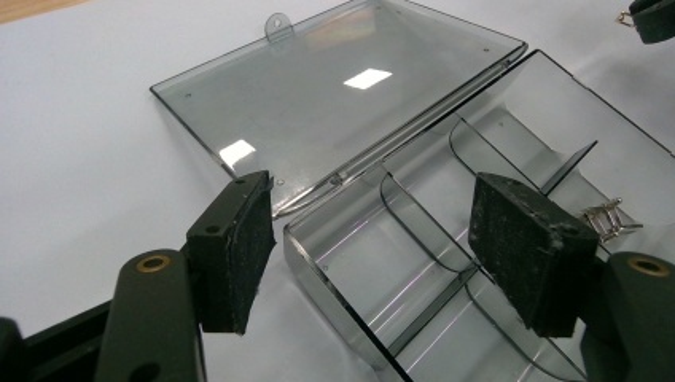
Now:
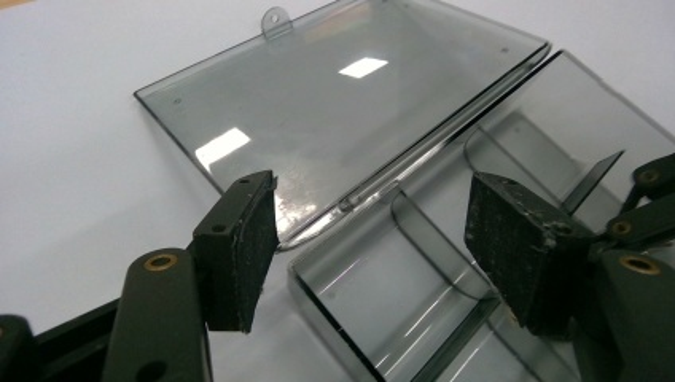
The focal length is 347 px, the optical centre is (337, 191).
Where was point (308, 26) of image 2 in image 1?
[307, 30]
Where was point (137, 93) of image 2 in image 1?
[153, 88]
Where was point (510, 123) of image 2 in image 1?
[494, 117]
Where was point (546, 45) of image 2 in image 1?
[524, 45]
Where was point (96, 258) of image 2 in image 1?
[115, 230]
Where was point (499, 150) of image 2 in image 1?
[484, 142]
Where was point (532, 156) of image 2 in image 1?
[514, 147]
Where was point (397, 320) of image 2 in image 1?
[384, 289]
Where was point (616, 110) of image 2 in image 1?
[588, 103]
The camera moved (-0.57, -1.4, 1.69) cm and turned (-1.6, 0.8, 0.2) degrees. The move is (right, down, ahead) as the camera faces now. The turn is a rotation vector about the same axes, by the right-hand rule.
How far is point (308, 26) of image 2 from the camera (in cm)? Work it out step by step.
Match in image 1: (307, 30)
Lens distortion: small
Without the rotation = (307, 30) rotated by (1.6, -0.8, -0.2) degrees = (301, 18)
Parallax in y = 18 - 26 = -8 px, too small to triangulate
Estimated depth ≈ 22.1 cm
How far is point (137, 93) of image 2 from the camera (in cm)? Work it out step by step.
Match in image 1: (153, 88)
Lens distortion: small
Without the rotation = (153, 88) rotated by (1.6, -0.8, -0.2) degrees = (145, 77)
Parallax in y = 77 - 93 = -16 px
Pixels from centre = 77 - 191 = -114 px
Depth = (focal length × move down - pixels from centre × move ahead) / parallax = (347 × (-1.4) - (-114) × 1.69) / (-16) = (-485.8 - (-192.66)) / (-16) = -293.14 / (-16) = 18.3 cm
